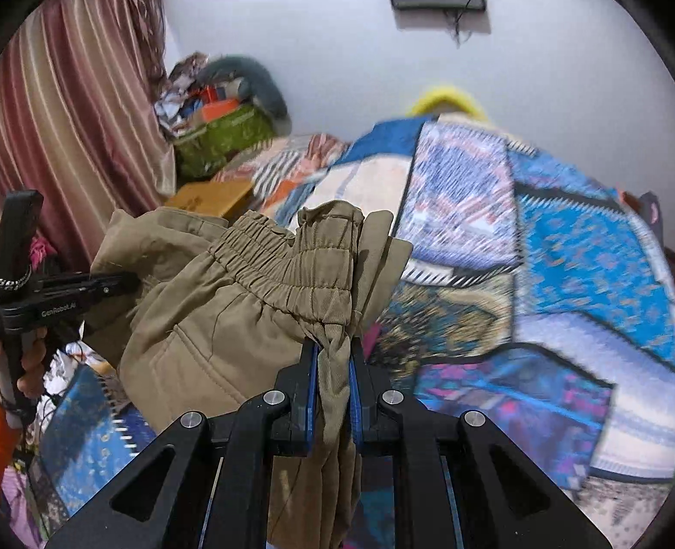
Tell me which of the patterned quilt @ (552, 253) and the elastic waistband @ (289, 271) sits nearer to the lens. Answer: The elastic waistband is closer.
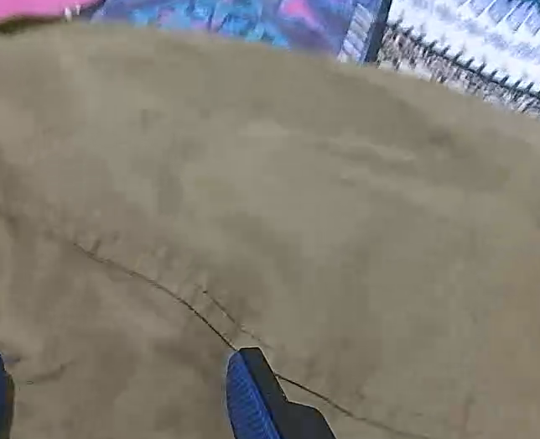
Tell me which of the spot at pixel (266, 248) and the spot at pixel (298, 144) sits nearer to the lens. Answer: The spot at pixel (266, 248) is closer.
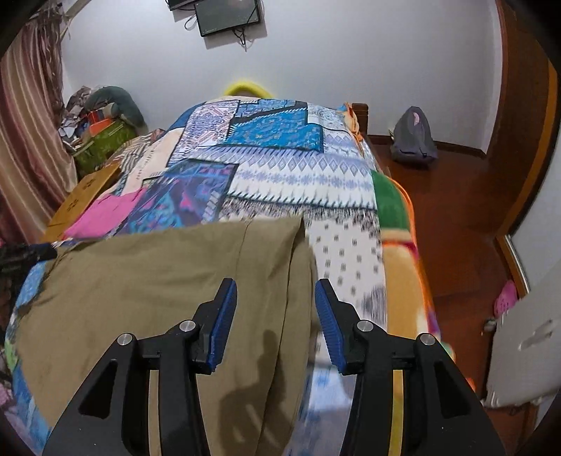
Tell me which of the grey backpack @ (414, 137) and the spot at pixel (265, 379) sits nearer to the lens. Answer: The spot at pixel (265, 379) is closer.
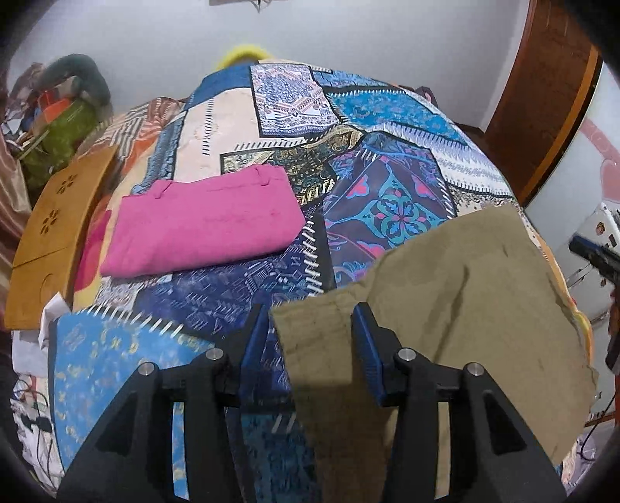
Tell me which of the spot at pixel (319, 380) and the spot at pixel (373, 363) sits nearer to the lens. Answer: The spot at pixel (373, 363) is closer.
